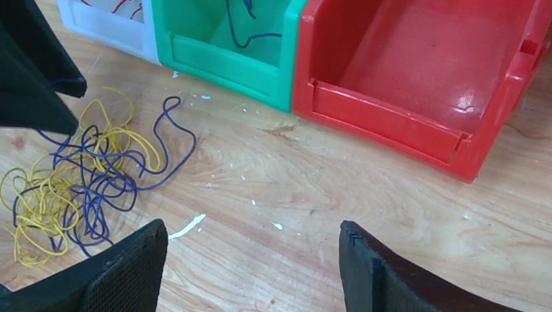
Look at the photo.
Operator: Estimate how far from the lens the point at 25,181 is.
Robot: 36.7 centimeters from the camera.
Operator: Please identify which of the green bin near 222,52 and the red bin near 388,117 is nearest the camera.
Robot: Looks like the red bin.
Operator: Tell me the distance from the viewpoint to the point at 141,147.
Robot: Maybe 34.9 centimeters.
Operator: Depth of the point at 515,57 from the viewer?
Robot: About 20.1 centimeters from the camera.
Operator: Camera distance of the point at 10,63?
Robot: 21.6 centimeters from the camera.
